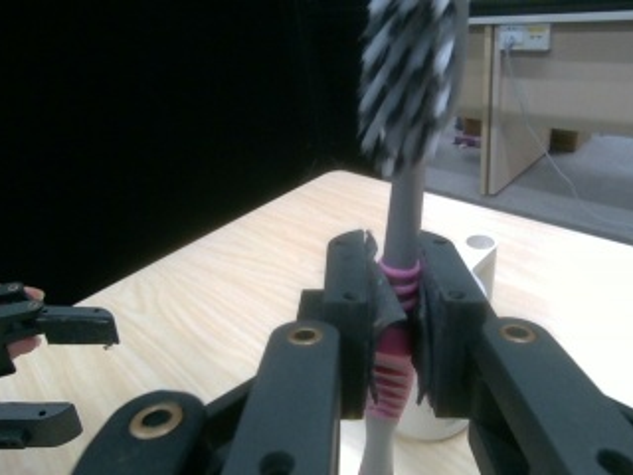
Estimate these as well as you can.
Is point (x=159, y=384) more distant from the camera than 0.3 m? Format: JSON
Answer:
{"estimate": true}
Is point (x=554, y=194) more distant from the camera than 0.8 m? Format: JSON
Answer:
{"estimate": true}
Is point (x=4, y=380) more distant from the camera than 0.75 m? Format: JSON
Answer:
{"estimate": false}
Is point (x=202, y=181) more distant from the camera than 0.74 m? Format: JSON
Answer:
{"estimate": true}
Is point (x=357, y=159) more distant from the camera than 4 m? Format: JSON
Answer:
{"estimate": false}
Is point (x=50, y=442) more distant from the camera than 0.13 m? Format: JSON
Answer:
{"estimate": true}
